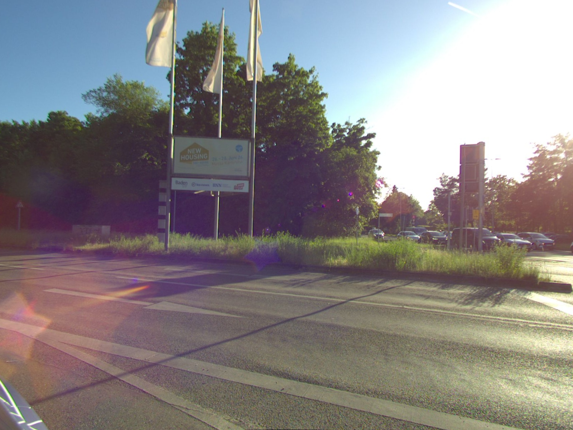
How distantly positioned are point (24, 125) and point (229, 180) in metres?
63.3

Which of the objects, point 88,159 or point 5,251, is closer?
point 5,251

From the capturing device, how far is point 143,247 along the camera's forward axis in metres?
14.3

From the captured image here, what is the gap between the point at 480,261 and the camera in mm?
9573

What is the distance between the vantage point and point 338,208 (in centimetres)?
3203

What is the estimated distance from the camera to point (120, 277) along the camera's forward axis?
9066mm

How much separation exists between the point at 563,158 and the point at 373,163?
2133 inches

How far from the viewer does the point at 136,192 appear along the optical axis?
37.2 metres

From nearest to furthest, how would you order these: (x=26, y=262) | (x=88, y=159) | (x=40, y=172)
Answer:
(x=26, y=262) < (x=88, y=159) < (x=40, y=172)

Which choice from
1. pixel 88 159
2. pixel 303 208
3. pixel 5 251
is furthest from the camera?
pixel 88 159

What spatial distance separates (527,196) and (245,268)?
85842 mm

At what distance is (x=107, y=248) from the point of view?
1472 centimetres

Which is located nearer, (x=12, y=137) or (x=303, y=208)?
(x=303, y=208)

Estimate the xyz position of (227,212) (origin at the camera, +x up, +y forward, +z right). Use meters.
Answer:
(0.25, 32.51, -5.39)

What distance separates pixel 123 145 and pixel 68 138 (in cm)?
1770

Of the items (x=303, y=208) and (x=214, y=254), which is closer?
(x=214, y=254)

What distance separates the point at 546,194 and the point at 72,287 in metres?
80.5

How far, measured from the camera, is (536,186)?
238 feet

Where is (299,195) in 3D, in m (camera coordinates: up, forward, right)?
(1.81, 34.30, 1.28)

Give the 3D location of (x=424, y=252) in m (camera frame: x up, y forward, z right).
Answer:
(-1.12, 11.04, 4.27)

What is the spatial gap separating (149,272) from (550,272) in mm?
10208

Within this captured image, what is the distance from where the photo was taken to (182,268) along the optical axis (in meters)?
10.9

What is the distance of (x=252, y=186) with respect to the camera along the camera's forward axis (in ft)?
46.6
